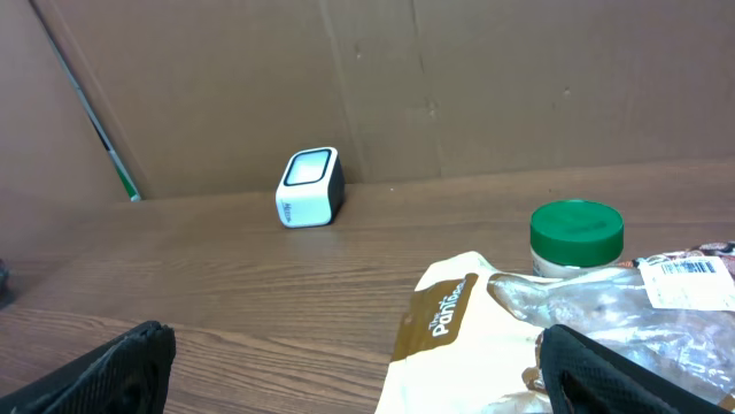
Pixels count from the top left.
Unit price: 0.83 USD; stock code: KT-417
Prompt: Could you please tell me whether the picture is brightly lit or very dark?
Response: Fairly brightly lit

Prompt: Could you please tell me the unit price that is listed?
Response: The listed unit price is 0.83 USD.

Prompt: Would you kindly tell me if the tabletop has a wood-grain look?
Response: Yes, it does.

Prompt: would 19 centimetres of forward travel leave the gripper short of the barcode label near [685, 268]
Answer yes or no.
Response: No.

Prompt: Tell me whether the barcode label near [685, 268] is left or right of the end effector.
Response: Right.

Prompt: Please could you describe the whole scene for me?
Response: A brown wood-grain surface stands in front of a plain brown cardboard-like wall, with two dark gripper fingers reaching in from the bottom. A small white and black cube-like object sits towards the back, while a green-lidded container and a partly clear bag with white and brown printing are on the right.

